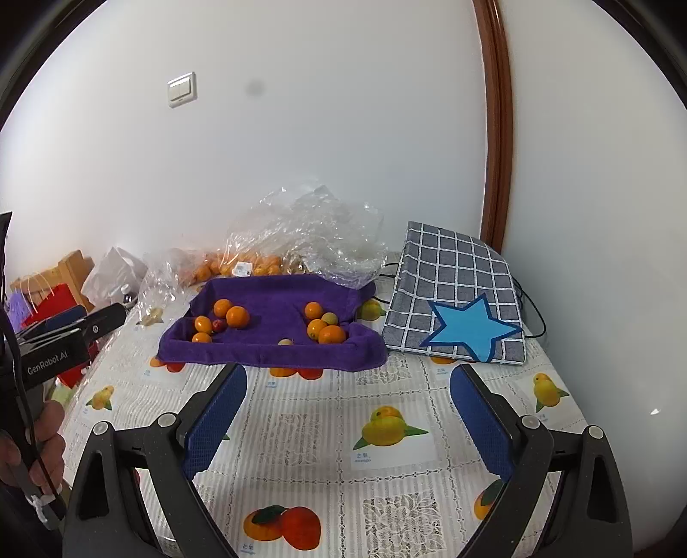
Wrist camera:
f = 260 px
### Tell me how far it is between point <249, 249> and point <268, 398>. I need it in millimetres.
409

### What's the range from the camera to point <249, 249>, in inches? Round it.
25

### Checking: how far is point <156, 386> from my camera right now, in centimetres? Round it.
33

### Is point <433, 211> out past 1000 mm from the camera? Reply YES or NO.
NO

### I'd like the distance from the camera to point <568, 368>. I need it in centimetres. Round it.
36

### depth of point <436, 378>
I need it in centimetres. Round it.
35

